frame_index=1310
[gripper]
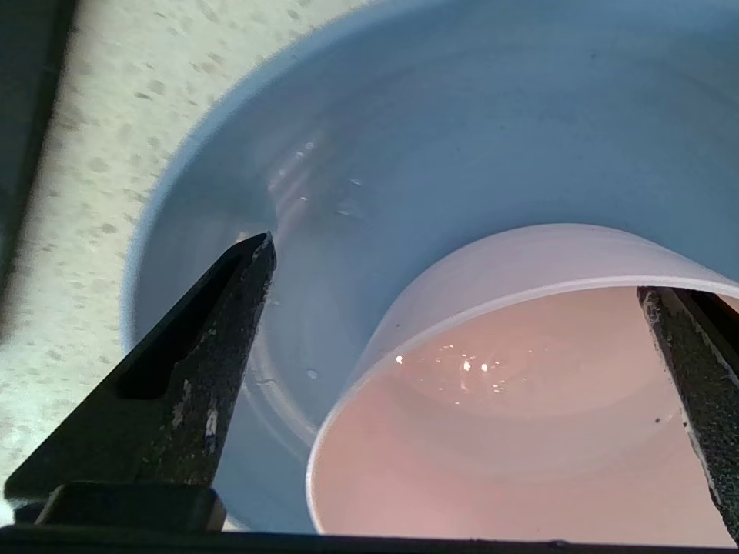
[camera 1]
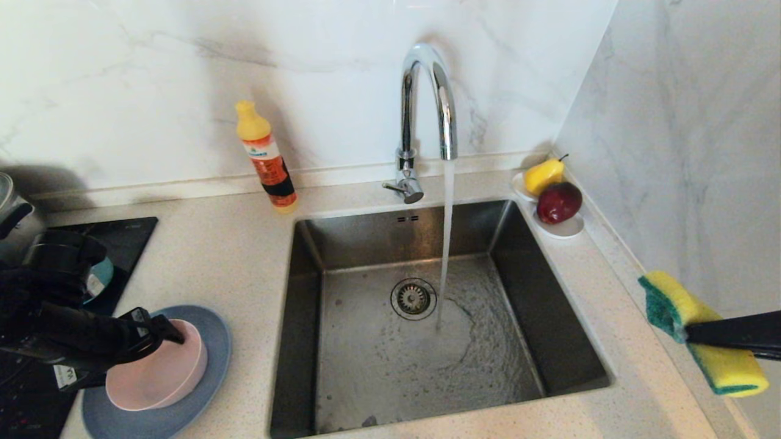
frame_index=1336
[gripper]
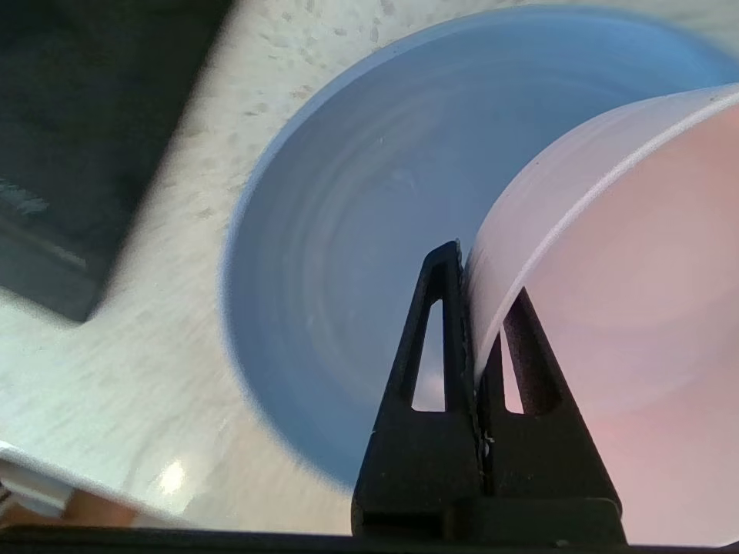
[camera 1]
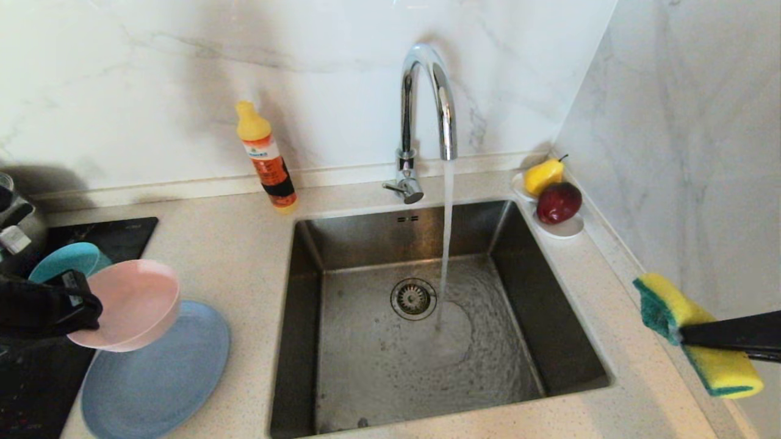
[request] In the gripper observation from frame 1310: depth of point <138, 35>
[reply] 12cm or so.
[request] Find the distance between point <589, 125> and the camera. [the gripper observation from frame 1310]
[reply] It's about 12cm away.
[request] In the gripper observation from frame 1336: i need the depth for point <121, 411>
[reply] Depth: 24cm.
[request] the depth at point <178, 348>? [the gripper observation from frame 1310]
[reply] Estimated at 9cm.
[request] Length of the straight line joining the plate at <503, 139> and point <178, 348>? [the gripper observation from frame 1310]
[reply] Straight line: 9cm.
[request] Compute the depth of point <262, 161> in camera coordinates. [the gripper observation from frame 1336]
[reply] Looks like 18cm.
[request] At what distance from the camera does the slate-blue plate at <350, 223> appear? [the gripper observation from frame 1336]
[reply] Estimated at 18cm.
